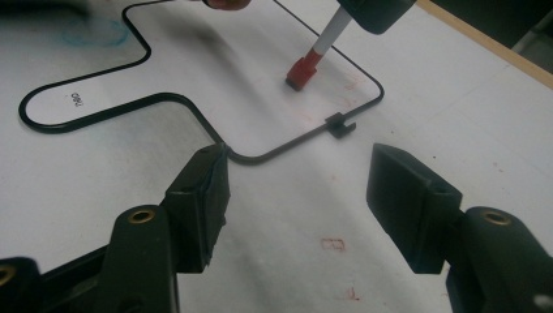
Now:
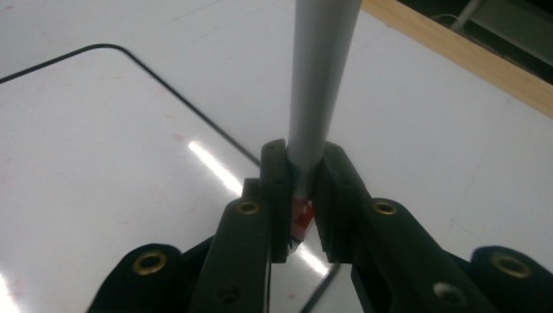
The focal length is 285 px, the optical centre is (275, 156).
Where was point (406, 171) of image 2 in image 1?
[426, 79]
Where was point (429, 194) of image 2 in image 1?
[439, 92]
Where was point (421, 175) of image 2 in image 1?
[436, 83]
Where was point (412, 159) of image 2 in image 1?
[431, 76]
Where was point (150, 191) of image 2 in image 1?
[284, 50]
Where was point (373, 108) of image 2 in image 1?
[410, 49]
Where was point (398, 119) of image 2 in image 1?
[426, 57]
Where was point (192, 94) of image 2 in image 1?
[303, 20]
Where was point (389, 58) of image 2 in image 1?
[426, 29]
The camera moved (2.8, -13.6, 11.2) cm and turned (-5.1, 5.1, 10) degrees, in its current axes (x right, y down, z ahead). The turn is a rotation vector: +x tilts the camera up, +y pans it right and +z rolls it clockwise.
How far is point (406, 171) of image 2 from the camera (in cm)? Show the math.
In image 1: (426, 79)
Lens distortion: small
With the camera's turn undone = (426, 79) rotated by (5.1, -5.1, -10) degrees = (382, 32)
Parallax in y = 32 - 171 = -139 px
Pixels from centre = 32 - 156 = -124 px
Depth = (focal length * move down - pixels from centre * move ahead) / parallax = (285 * (-13.6) - (-124) * 11.2) / (-139) = (-3876 - (-1388.8)) / (-139) = -2487.2 / (-139) = 17.9 cm
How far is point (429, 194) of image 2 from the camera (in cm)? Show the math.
In image 1: (439, 92)
Lens distortion: small
With the camera's turn undone = (439, 92) rotated by (5.1, -5.1, -10) degrees = (396, 43)
Parallax in y = 43 - 194 = -151 px
Pixels from centre = 43 - 156 = -113 px
Depth = (focal length * move down - pixels from centre * move ahead) / parallax = (285 * (-13.6) - (-113) * 11.2) / (-151) = (-3876 - (-1265.6)) / (-151) = -2610.4 / (-151) = 17.3 cm
